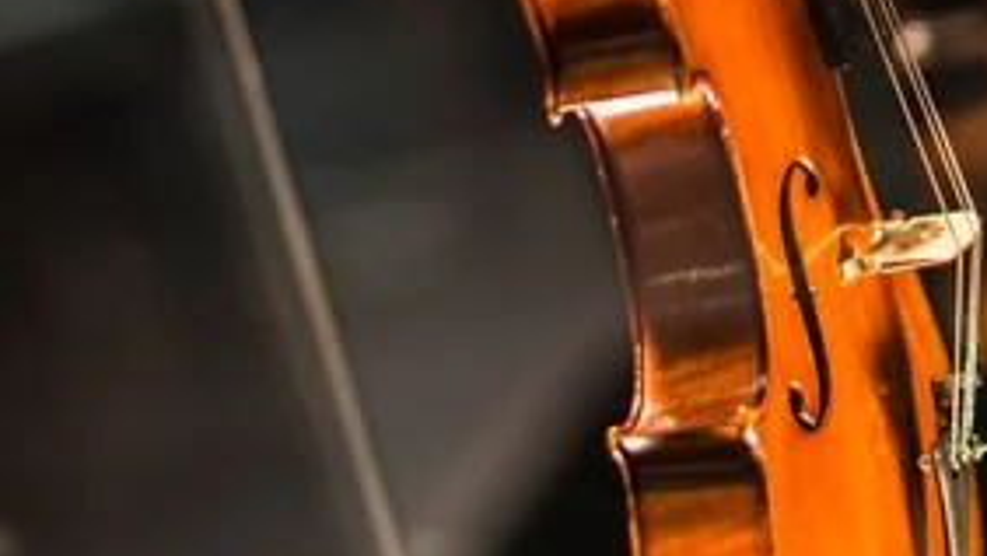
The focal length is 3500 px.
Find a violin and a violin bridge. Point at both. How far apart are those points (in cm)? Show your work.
Violin: pixel (698, 47), depth ≈ 90.0 cm
Violin bridge: pixel (908, 243), depth ≈ 94.8 cm
Difference in the image plane ≈ 8.0 cm
Depth difference = 94.8 − 90.0 = 4.8 cm
Distance = √(difference in the image plane² + depth difference²) = √(8.0² + 4.8²) = 9.3 cm
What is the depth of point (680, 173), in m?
0.901
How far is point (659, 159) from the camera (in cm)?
90.1
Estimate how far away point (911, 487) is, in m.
0.950
